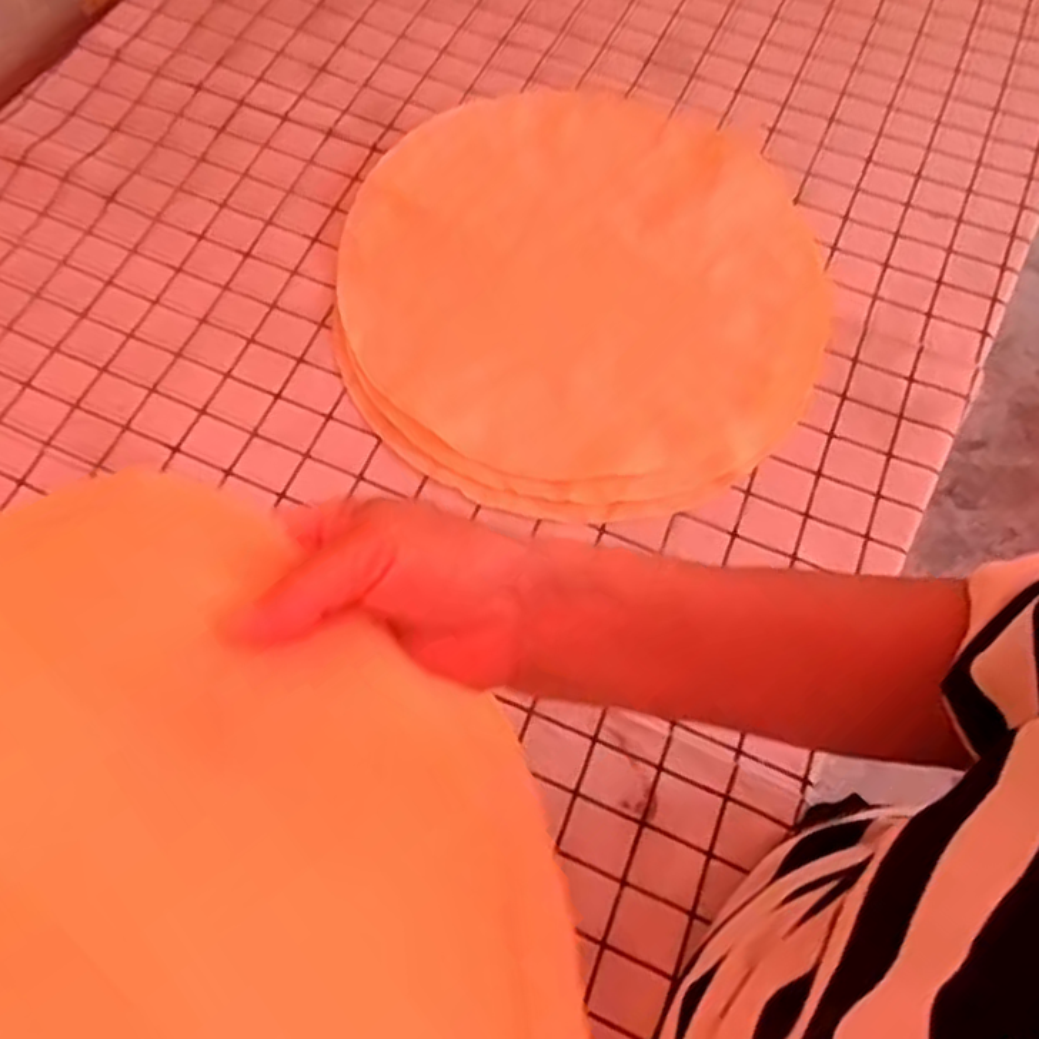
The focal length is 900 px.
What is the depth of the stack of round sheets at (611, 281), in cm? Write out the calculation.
Edges: (334, 307), (832, 307)
Physical size ≈ 37.3 cm
Size in the image = 832 - 334 = 498 px
Distance from the camera = focal length × physical size / size in the image = 900 × 37.3 / 498 = 67.4 cm
